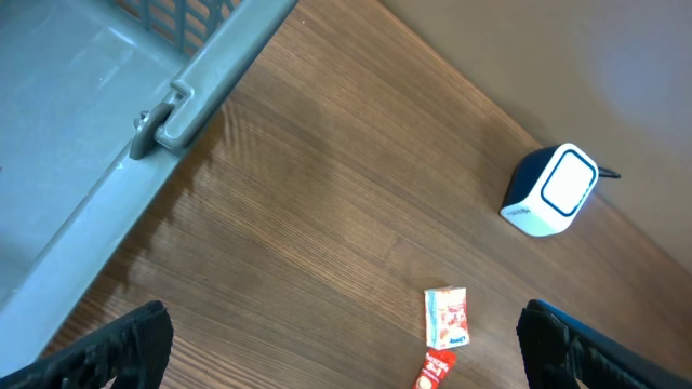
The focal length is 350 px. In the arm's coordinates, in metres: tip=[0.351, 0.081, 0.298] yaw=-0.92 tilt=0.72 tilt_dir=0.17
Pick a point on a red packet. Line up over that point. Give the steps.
Red packet: at (440, 358)
Spot straight below the gripper: (236, 271)
Gap right in the picture ≈ 0.258 m
Gap up in the picture ≈ -0.111 m
Picture right, in the arm's axes = (cos(yaw), sin(yaw)) = (cos(-0.92), sin(-0.92)) = (0.606, -0.796)
Picture up, in the arm's axes = (-sin(yaw), cos(yaw)) = (0.796, 0.606)
Move = gap right * picture right + gap up * picture up = 0.258 * (0.606, -0.796) + (-0.111) * (0.796, 0.606) = (0.068, -0.273) m
Target = tip + move = (0.351, 0.081) + (0.068, -0.273) = (0.419, -0.192) m
Distance to move = sqrt(0.068^2 + (-0.273)^2) = 0.281 m
Already lined up (within 0.02 m)? 0.281 >= 0.02, so no
